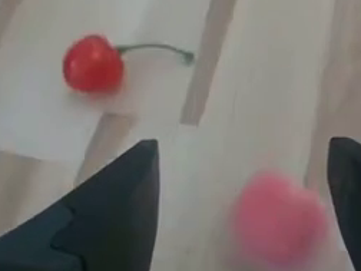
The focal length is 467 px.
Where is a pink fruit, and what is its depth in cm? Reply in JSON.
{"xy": [280, 220], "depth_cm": 13.2}
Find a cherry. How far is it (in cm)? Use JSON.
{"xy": [92, 63], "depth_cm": 19.0}
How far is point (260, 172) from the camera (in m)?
0.169
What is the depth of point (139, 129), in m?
0.190
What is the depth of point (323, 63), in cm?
18.7
